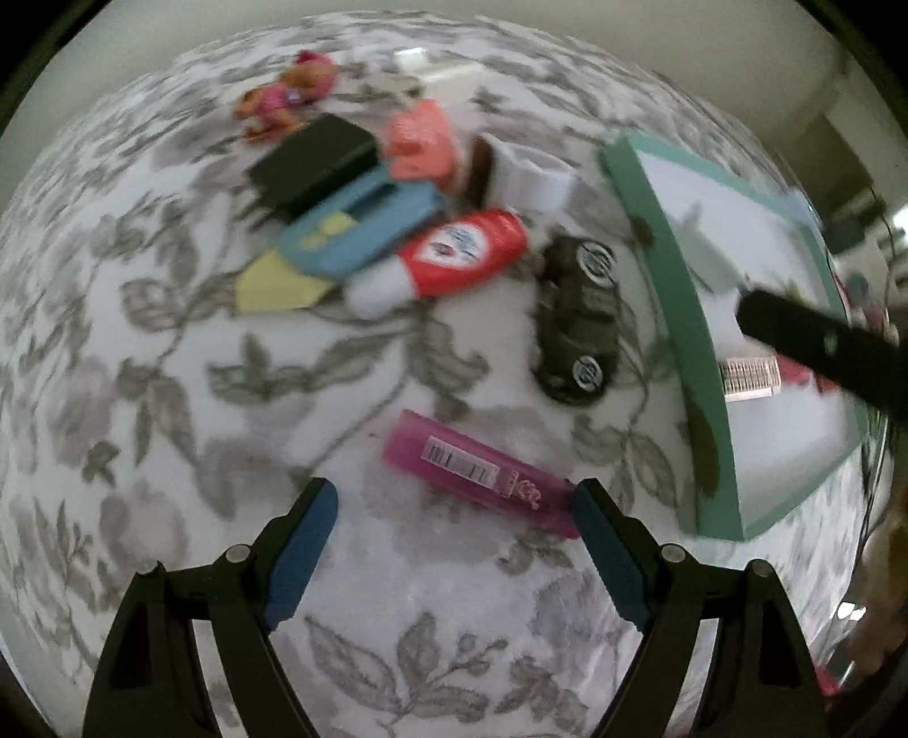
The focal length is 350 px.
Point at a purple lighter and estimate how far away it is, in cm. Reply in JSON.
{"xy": [465, 467], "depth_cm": 11.0}
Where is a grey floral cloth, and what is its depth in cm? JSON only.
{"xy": [165, 421], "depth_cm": 10.9}
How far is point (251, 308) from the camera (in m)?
0.117
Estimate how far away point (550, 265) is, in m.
0.127
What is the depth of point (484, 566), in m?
0.114
